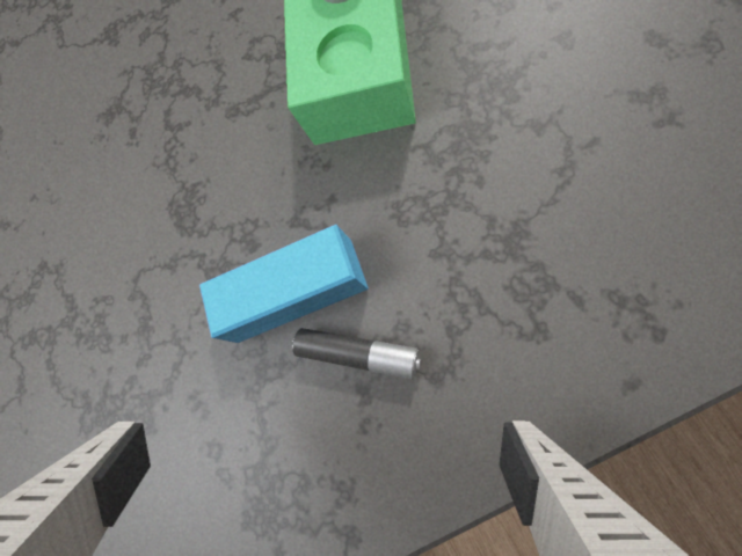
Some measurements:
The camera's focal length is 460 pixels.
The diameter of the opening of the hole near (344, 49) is 2 cm.
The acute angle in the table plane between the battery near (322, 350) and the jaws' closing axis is 11 deg.
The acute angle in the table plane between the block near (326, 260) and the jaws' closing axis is 19 deg.
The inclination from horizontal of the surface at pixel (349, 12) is 0 deg.
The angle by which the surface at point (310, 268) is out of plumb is 90 deg.
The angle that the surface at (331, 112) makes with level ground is 90 deg.
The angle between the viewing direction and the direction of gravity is 20 deg.
